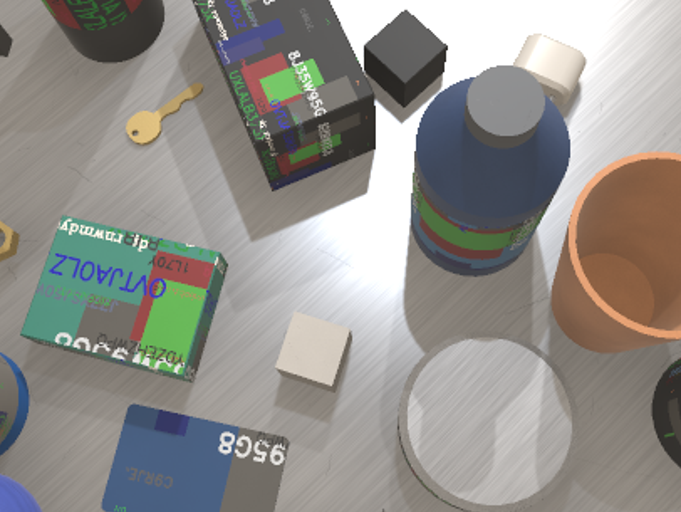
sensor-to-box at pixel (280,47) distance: 17.9 inches
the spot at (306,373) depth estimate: 18.0 inches
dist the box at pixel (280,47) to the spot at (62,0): 4.6 inches
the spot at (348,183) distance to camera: 20.1 inches
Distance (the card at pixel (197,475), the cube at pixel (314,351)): 3.5 inches
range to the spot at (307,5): 18.1 inches
